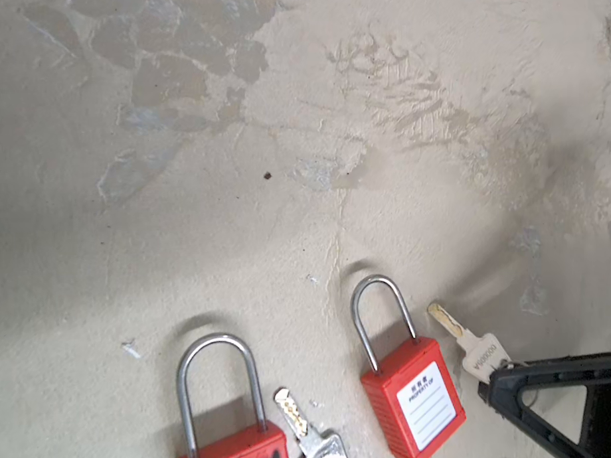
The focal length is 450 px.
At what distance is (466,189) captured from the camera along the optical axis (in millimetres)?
261

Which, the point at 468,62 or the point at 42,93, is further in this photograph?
the point at 468,62

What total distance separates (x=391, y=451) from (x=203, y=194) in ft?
0.485

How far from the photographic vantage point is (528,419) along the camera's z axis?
0.191 meters

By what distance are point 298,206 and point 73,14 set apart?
10.8cm

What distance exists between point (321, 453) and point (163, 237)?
0.114 m

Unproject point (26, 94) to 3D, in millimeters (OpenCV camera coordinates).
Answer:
(-95, -44, 178)

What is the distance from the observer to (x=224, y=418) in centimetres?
19.4

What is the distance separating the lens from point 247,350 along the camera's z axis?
188mm

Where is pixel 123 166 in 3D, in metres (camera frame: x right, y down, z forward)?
(-0.067, -0.022, 0.188)

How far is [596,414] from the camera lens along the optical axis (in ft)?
0.661

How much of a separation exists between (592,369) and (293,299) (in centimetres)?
14.1

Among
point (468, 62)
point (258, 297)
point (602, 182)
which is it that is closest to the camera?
point (258, 297)

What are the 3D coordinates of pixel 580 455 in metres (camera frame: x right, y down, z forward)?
(0.122, 0.094, 0.178)

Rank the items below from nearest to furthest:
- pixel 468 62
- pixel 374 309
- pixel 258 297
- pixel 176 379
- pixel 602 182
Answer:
pixel 176 379 → pixel 258 297 → pixel 374 309 → pixel 468 62 → pixel 602 182

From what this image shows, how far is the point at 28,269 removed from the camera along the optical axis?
0.174 m

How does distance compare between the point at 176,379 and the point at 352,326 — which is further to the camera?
the point at 352,326

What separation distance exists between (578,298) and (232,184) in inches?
10.21

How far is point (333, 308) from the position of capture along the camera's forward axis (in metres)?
0.218

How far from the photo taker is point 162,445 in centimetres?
18.4

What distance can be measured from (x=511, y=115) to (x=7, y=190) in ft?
0.884

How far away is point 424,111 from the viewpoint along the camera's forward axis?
0.829ft

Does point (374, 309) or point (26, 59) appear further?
point (374, 309)
